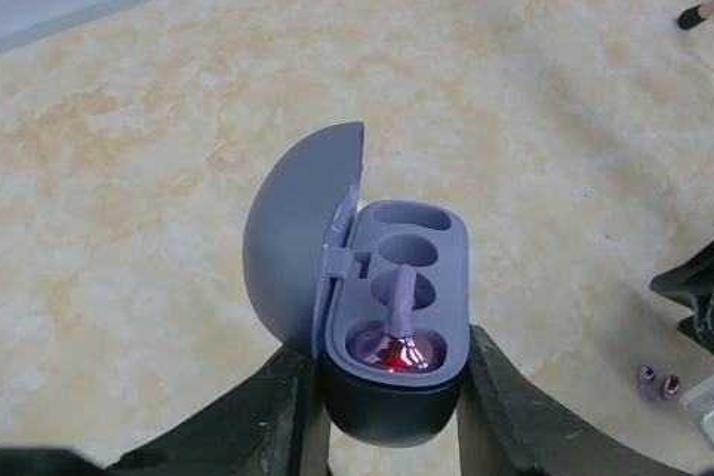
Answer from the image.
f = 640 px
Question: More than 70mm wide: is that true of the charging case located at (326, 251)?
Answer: no

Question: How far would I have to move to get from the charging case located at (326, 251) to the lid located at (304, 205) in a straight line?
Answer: 9mm

